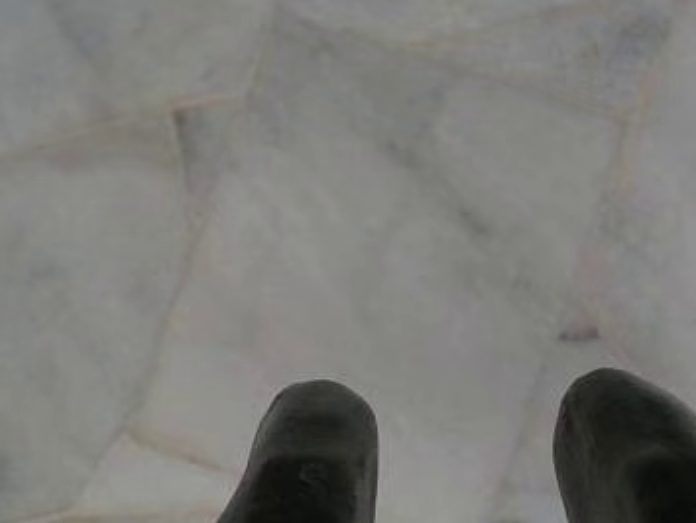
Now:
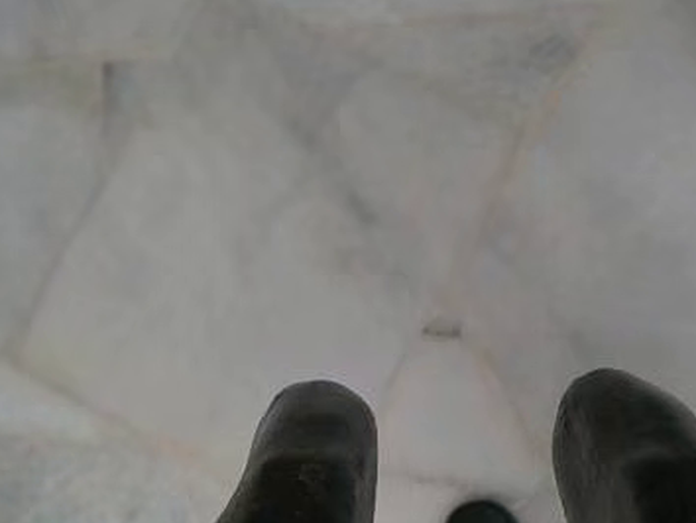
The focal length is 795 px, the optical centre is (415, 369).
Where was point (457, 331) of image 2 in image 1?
[594, 332]
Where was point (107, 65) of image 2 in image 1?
[178, 114]
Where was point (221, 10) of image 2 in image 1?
[290, 40]
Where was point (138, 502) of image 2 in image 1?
out of view
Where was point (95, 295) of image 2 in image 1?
[211, 355]
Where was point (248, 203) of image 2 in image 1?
[356, 235]
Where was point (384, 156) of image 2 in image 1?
[488, 165]
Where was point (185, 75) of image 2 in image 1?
[265, 113]
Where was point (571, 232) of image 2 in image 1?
[691, 214]
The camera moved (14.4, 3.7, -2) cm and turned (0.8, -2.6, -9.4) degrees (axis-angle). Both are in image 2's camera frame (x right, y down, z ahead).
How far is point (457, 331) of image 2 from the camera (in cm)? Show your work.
Same point in image 1: (594, 332)
Lens distortion: small
With the camera's turn undone = (594, 332) rotated by (-0.8, 2.6, 9.4) degrees = (635, 376)
Parallax in x = 635 - 457 = 178 px
Pixels from centre = 635 - 415 = 220 px
Depth = (focal length * move right - pixels from centre * move ahead) / parallax = (795 * 14.4 - 220 * (-2)) / 178 = (11448 - (-440)) / 178 = 11888 / 178 = 66.8 cm
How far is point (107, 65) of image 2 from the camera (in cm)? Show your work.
Same point in image 1: (178, 114)
Lens distortion: small
With the camera's turn undone = (178, 114) rotated by (-0.8, 2.6, 9.4) degrees = (261, 97)
Parallax in x = 261 - 107 = 154 px
Pixels from centre = 261 - 415 = -154 px
Depth = (focal length * move right - pixels from centre * move ahead) / parallax = (795 * 14.4 - (-154) * (-2)) / 154 = (11448 - 308) / 154 = 11140 / 154 = 72.3 cm
